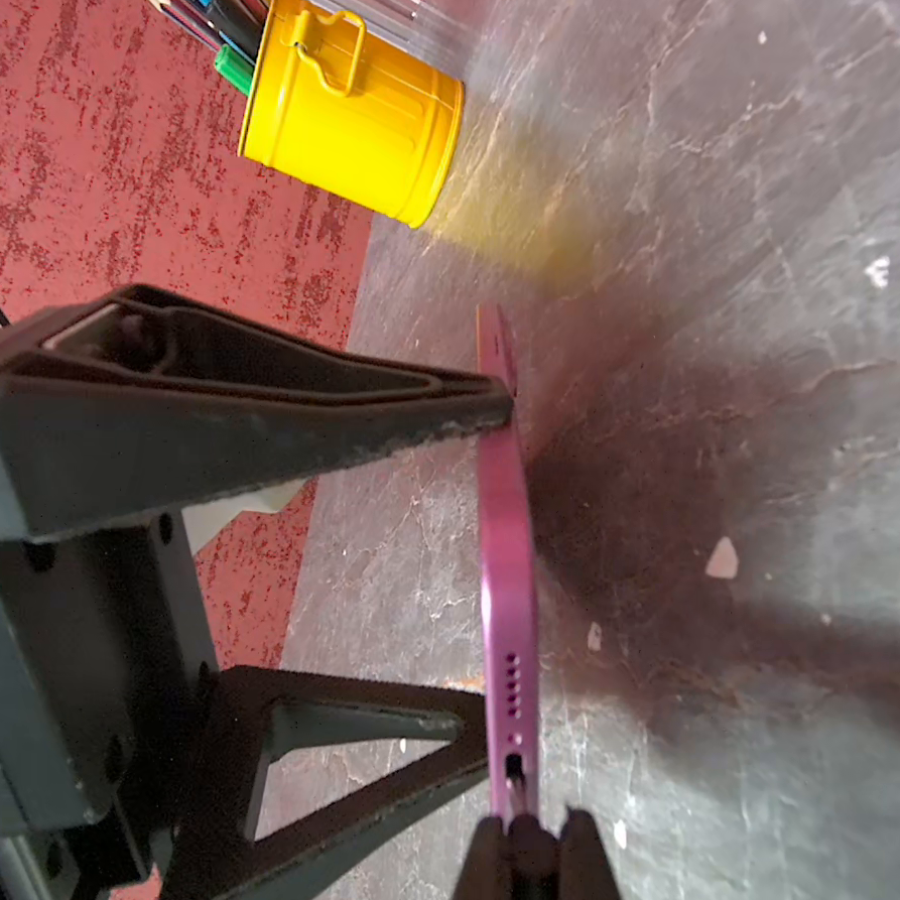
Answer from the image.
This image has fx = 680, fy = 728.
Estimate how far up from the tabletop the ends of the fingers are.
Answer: 1.9 inches.
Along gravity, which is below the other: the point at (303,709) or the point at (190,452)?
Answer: The point at (303,709).
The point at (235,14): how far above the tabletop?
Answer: 5.1 inches.
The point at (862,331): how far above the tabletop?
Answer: 0.0 inches.
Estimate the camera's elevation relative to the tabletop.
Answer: 3.9 inches.
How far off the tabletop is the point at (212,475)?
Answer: 3.8 inches.
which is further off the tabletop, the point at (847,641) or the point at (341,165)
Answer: The point at (341,165).
